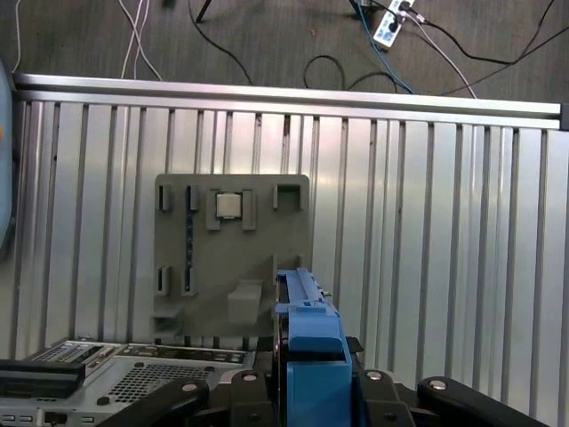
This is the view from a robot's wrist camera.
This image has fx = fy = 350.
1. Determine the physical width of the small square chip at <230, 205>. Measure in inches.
approximately 1.3 inches
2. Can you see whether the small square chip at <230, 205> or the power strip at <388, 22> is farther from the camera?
the power strip
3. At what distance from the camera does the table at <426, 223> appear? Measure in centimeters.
approximately 48.5 centimeters
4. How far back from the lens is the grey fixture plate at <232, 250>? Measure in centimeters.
approximately 47.3 centimeters
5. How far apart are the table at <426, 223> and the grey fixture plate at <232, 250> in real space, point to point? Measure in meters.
approximately 0.268 meters
